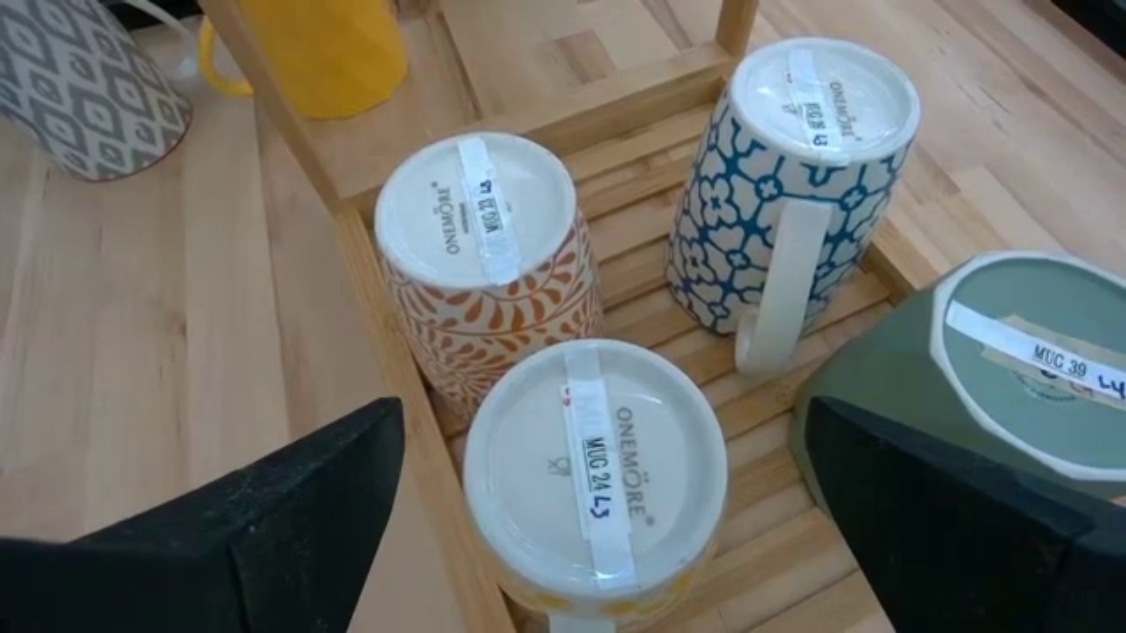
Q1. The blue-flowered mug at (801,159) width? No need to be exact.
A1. From the image, the width of the blue-flowered mug at (801,159) is estimated at 71 mm.

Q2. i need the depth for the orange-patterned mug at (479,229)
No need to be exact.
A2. In this image, the depth of the orange-patterned mug at (479,229) is roughly 177 mm.

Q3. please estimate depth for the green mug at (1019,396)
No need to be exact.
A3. The green mug at (1019,396) is at a depth of 153 mm.

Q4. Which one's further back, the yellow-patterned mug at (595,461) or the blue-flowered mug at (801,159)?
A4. Measured from the camera, the farther of the yellow-patterned mug at (595,461) and the blue-flowered mug at (801,159) is the blue-flowered mug.

